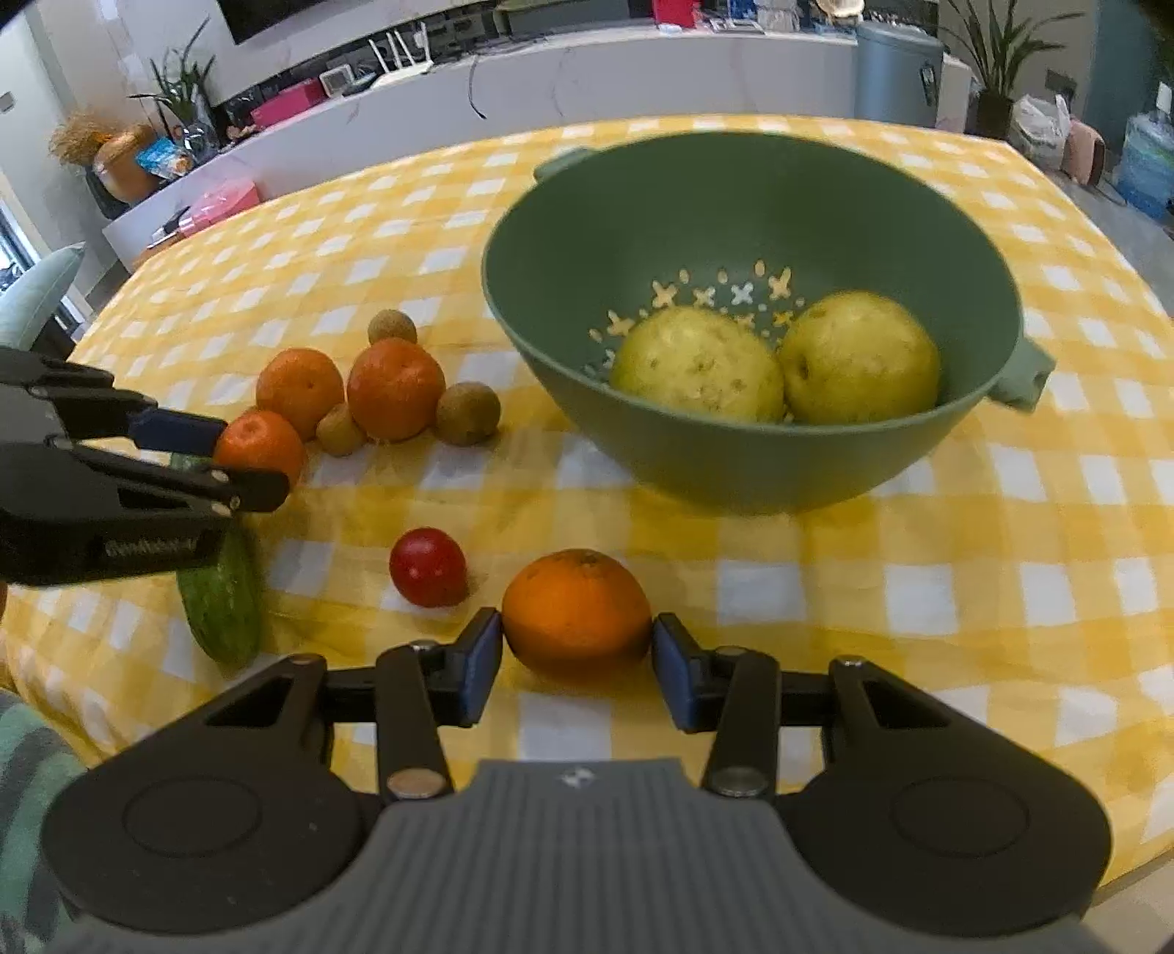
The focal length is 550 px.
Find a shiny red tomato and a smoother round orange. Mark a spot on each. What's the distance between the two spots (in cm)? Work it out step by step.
Shiny red tomato: at (428, 567), depth ≈ 18.8 cm
Smoother round orange: at (578, 610), depth ≈ 13.6 cm
Offset in the image plane ≈ 5.3 cm
Depth offset = 18.8 - 13.6 = 5.2 cm
Total distance = √(offset in the image plane² + depth offset²) = √(5.3² + 5.2²) = 7.4 cm
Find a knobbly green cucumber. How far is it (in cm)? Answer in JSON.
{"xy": [224, 599], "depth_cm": 18.6}
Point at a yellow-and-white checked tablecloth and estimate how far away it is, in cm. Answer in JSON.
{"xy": [954, 588], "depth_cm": 16.8}
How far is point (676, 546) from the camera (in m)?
0.197
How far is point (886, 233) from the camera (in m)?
0.207
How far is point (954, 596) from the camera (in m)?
0.166
